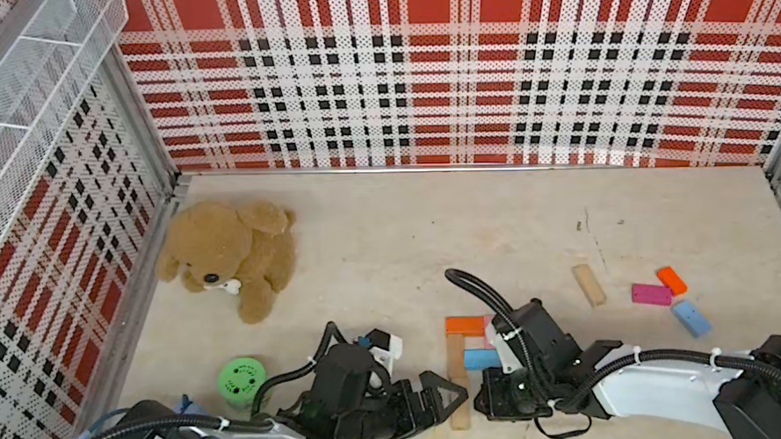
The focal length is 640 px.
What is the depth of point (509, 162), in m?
1.277
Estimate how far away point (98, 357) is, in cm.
104.3
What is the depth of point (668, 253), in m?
1.111
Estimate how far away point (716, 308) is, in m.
1.039
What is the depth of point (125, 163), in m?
1.139
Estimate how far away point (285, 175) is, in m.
1.273
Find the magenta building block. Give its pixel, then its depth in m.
(639, 291), 1.053 m
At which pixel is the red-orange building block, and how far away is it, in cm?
(667, 275), 107.9 cm
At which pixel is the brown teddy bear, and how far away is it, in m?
(247, 252), 0.957 m
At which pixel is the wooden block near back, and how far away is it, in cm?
(594, 291), 105.6 cm
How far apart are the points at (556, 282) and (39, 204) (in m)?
0.779
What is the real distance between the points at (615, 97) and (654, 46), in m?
0.120
